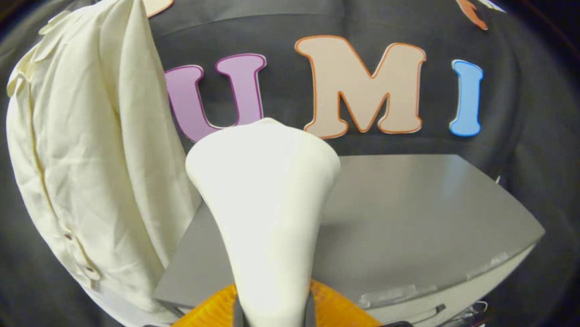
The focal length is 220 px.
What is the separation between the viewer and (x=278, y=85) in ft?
1.58

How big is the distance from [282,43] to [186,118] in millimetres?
341

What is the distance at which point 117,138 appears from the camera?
0.18 meters

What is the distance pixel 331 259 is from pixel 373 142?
422 mm

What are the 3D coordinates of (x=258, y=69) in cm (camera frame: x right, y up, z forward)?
(-7.0, 26.0, 46.3)

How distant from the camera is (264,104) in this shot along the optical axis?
50.5 centimetres

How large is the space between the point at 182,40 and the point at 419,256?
0.69 metres

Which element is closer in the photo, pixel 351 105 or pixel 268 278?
pixel 268 278

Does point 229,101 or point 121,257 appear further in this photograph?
point 229,101

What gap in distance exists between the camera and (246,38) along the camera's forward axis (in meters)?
0.42

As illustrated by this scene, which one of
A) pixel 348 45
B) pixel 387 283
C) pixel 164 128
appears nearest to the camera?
pixel 387 283

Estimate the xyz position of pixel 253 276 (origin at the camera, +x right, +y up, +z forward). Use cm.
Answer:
(-1.8, -6.6, 9.5)

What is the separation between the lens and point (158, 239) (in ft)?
0.73

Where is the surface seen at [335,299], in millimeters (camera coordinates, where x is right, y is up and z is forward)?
(28, -89, 99)

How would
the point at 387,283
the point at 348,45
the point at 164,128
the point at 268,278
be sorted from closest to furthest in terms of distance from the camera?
the point at 268,278 → the point at 387,283 → the point at 164,128 → the point at 348,45

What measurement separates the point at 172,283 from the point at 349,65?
0.57 metres

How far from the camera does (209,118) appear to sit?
1.722 ft

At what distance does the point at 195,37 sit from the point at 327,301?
0.62 meters

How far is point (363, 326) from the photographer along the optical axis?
0.216 feet

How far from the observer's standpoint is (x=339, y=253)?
0.688ft

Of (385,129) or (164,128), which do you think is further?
(385,129)

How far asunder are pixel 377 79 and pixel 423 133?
0.21 m

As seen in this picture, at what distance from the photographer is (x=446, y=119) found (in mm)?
488
